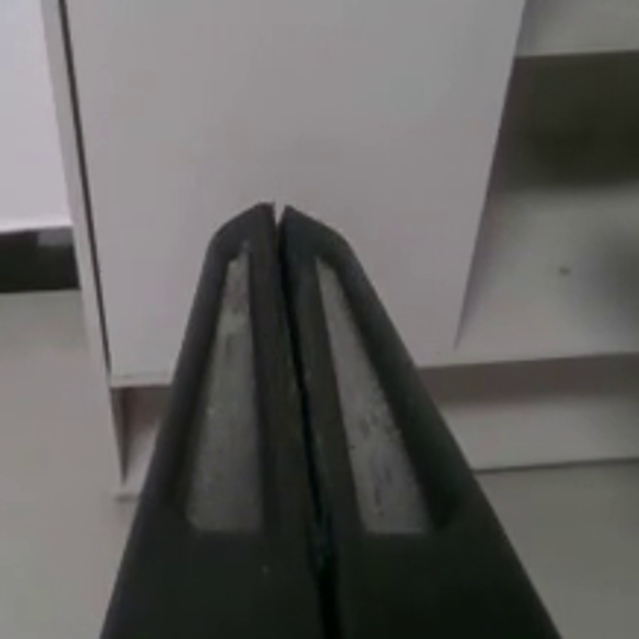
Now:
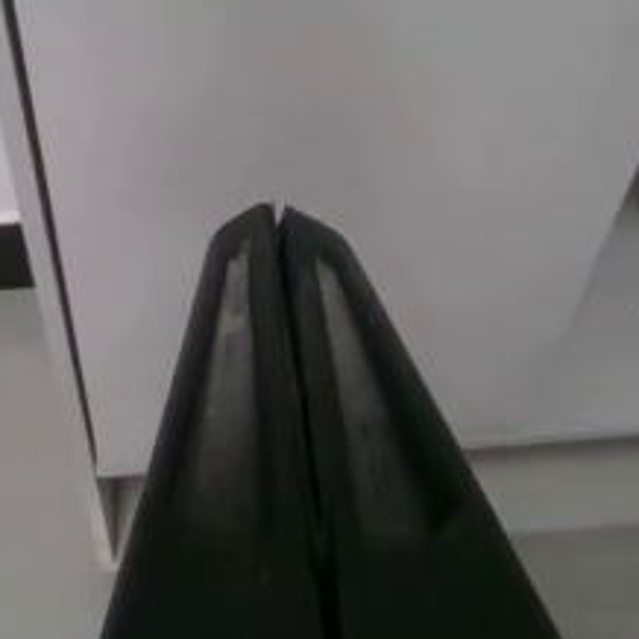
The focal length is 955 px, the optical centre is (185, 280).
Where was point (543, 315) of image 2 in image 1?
[454, 232]
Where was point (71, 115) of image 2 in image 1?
[106, 55]
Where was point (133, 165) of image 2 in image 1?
[147, 95]
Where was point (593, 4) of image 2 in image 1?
out of view
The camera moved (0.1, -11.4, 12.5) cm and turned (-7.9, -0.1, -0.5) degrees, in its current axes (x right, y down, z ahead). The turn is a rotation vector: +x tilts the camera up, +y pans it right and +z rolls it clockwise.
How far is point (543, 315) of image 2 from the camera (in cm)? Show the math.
Match in image 1: (454, 232)
Lens distortion: small
Corrected for the turn = (454, 232) rotated by (7.9, 0.1, 0.5) degrees = (461, 101)
Shift in y = 101 - 315 = -214 px
Pixels from centre = 101 - 280 = -179 px
Depth = (focal length * move down - pixels from centre * move ahead) / shift = (955 * (-11.4) - (-179) * 12.5) / (-214) = (-10887 - (-2237.5)) / (-214) = -8649.5 / (-214) = 40.4 cm
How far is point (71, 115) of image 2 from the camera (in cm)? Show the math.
Match in image 1: (106, 55)
Lens distortion: small
Corrected for the turn = (106, 55) rotated by (7.9, 0.1, 0.5) degrees = (107, -90)
Shift in y = -90 - 115 = -205 px
Pixels from centre = -90 - 280 = -370 px
Depth = (focal length * move down - pixels from centre * move ahead) / shift = (955 * (-11.4) - (-370) * 12.5) / (-205) = (-10887 - (-4625)) / (-205) = -6262 / (-205) = 30.5 cm
